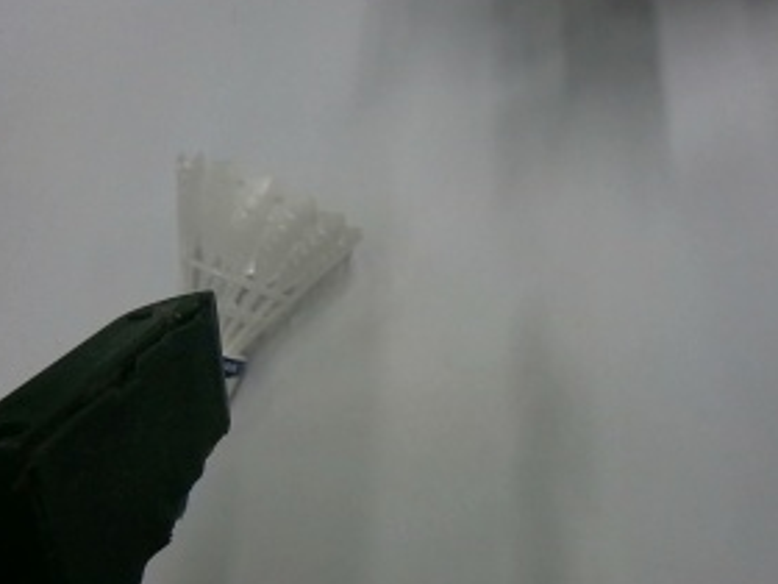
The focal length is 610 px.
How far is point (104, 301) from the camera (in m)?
0.227
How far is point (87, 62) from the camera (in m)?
0.276
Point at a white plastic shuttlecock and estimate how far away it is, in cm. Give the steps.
Pixel: (265, 243)
Edge pixels: (178, 212), (292, 309)
Apparent size = √((292 - 178)² + (309 - 212)²) = 150 px
Real size ≈ 4.6 cm
Depth = focal length × real size / apparent size = 610 × 4.6 / 150 = 18.7 cm
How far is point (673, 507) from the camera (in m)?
0.189
